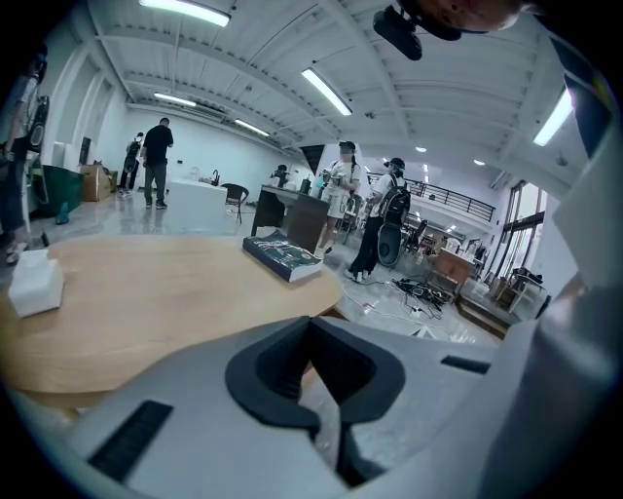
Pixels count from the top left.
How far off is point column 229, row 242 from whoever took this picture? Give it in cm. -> Roughly 53.6 centimetres.
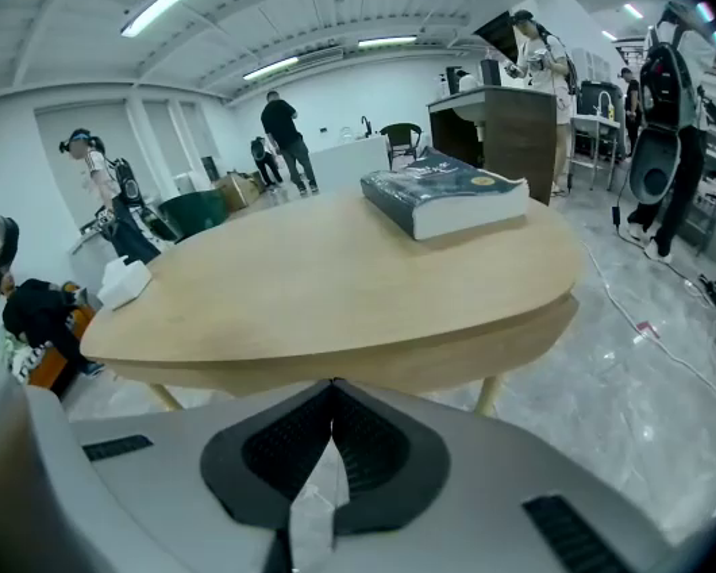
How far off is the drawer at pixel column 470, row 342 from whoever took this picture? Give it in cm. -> Roughly 13.6 centimetres.
